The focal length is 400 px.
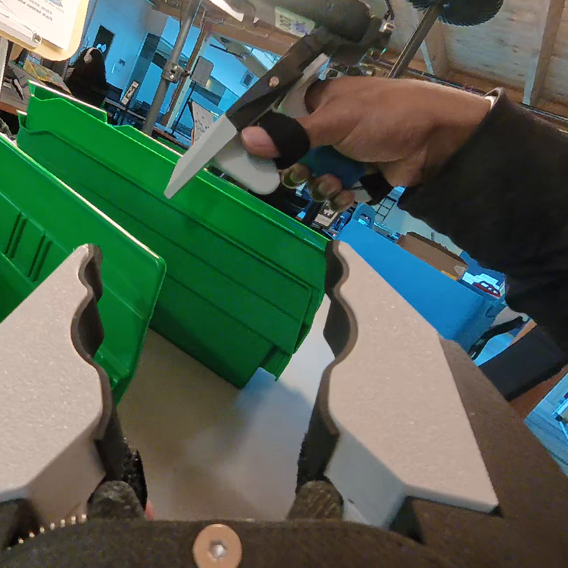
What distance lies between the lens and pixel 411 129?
11.61 inches

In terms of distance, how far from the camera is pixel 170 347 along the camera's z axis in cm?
31.0

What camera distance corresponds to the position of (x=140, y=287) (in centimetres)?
16.9

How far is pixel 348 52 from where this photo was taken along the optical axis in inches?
11.67

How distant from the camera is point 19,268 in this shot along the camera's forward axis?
0.630 ft

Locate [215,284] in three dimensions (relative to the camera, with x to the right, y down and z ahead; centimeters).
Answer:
(-5.4, 0.1, 29.7)

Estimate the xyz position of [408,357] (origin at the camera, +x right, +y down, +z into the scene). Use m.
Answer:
(0.025, 0.016, 0.090)

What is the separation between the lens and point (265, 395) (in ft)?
1.084

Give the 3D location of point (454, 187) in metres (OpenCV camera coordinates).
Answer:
(0.119, -0.070, 0.316)

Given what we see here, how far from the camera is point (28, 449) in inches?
2.35

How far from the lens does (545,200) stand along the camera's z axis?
0.994ft

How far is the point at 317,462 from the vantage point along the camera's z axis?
0.261 feet
